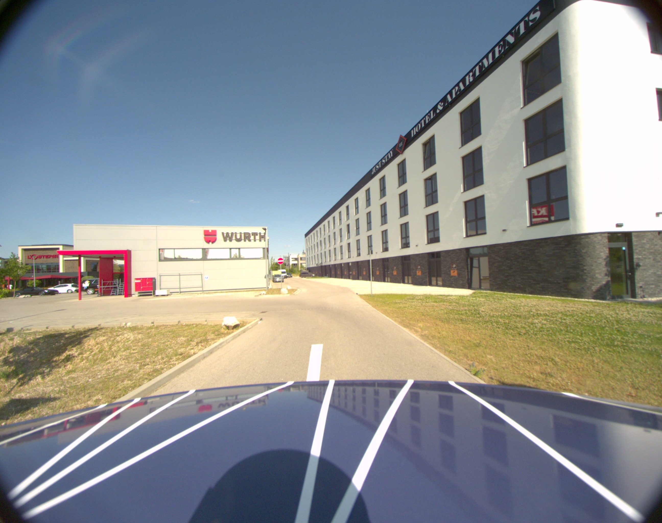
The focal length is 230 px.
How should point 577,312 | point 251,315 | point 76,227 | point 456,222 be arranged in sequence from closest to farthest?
point 577,312
point 251,315
point 456,222
point 76,227

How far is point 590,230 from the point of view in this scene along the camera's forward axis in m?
9.95

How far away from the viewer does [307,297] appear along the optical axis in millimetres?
16409

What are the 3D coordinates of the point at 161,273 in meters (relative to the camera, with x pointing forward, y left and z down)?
(22.24, 16.31, 0.87)

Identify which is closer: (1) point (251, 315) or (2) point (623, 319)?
(2) point (623, 319)

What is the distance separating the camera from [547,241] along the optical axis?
11.3m

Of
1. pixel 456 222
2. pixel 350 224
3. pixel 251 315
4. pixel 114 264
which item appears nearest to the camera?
pixel 251 315

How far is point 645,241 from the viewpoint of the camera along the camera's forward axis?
9991 millimetres

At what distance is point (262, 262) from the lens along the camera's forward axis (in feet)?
81.1

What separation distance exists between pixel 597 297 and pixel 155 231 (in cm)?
3100

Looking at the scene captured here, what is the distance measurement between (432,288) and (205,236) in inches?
860

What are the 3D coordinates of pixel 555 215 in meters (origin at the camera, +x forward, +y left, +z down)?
(11.43, -10.97, -2.38)

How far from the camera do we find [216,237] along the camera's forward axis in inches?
928

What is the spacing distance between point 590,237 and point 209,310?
1855 cm

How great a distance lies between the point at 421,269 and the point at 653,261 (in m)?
12.2

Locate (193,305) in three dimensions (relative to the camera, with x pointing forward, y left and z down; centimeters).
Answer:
(1525, 913, 270)

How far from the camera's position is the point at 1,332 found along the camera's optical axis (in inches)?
373

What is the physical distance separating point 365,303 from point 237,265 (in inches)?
646

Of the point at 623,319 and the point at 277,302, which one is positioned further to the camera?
the point at 277,302

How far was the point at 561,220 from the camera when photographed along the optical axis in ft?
36.7

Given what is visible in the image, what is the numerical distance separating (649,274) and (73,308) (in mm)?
32717

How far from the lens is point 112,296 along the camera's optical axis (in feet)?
76.6

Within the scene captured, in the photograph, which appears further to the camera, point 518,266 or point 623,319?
point 518,266
